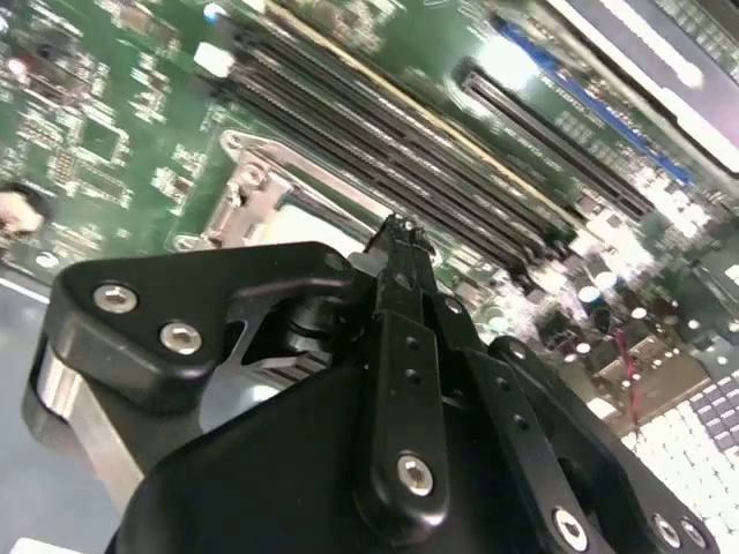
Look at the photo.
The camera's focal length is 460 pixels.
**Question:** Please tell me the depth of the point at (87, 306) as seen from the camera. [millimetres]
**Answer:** 67 mm

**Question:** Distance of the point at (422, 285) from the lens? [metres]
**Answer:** 0.128 m

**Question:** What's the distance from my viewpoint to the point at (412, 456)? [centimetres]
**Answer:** 6.6 cm

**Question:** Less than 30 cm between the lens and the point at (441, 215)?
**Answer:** yes

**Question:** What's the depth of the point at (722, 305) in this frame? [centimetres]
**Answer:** 18.6 cm

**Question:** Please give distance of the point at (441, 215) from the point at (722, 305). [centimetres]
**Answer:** 12.1 cm

